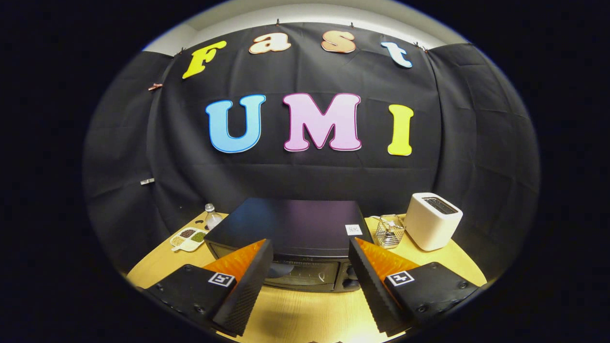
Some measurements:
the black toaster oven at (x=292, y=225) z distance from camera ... 31 centimetres
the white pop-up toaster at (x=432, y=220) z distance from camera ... 34 centimetres
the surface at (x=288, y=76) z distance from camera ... 64 centimetres
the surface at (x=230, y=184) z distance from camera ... 75 centimetres
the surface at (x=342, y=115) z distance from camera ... 69 centimetres
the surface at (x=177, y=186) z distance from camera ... 70 centimetres
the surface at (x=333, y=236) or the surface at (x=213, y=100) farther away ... the surface at (x=213, y=100)
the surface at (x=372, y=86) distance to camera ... 65 centimetres
